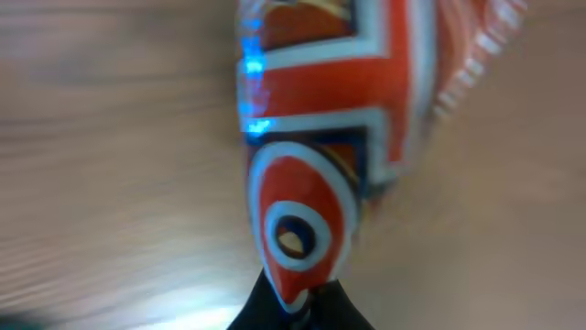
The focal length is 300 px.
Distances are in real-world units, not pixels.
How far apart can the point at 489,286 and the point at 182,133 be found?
36.0 centimetres

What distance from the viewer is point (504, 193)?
0.332m

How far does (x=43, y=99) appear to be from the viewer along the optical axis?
232 mm

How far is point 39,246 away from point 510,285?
0.462m

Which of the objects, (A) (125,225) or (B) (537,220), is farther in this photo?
(B) (537,220)

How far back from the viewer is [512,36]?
337 mm

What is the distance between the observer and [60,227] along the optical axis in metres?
0.233

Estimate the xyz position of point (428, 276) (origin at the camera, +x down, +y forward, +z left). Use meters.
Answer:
(0.118, 0.309, -0.145)

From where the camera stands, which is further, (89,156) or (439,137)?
(439,137)

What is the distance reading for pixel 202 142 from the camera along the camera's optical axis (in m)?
0.260

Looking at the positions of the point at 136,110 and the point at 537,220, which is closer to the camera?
the point at 136,110

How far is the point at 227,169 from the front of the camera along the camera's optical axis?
0.265 m

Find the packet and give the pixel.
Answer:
(320, 137)

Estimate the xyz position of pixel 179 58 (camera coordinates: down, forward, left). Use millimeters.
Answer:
(-91, 255, 95)

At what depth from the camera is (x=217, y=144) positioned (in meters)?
0.263

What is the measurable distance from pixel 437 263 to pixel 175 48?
1.087ft

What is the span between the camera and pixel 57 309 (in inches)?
9.18

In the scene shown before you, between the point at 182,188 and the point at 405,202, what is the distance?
0.710ft
